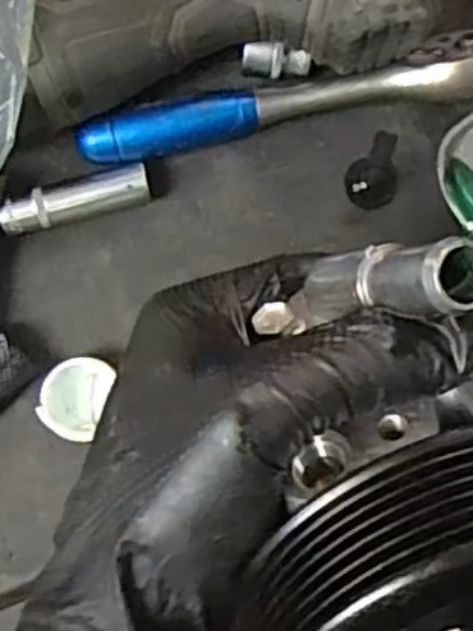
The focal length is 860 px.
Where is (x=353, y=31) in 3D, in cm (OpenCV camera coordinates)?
(4.3, -10.5, 31.6)

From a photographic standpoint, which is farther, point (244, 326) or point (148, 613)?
point (244, 326)

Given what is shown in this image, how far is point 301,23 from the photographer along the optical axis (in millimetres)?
326

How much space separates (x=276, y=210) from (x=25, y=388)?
0.133 m

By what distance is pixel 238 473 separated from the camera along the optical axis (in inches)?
7.72

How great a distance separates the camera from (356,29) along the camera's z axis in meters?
0.316

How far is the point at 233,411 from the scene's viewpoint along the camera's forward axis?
197 mm

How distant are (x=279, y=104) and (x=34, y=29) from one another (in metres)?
0.103

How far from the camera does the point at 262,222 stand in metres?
0.374

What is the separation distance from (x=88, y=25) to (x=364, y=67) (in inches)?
4.44

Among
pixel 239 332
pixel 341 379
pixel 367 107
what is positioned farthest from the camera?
pixel 367 107

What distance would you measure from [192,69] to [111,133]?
0.143ft

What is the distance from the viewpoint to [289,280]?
0.255m

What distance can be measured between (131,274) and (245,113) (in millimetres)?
84

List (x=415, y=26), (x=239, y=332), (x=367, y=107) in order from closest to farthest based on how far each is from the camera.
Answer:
(x=239, y=332) → (x=415, y=26) → (x=367, y=107)

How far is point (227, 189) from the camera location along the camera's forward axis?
0.373m

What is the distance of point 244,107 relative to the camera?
0.351m

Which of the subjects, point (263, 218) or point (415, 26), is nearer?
point (415, 26)

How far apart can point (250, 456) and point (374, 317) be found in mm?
46

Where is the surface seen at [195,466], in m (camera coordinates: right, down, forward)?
(-0.009, 0.035, 0.198)

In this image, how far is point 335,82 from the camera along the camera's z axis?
0.356 m

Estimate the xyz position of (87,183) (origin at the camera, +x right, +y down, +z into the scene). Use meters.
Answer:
(-0.063, -0.056, 0.362)

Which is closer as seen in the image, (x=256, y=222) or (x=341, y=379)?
(x=341, y=379)
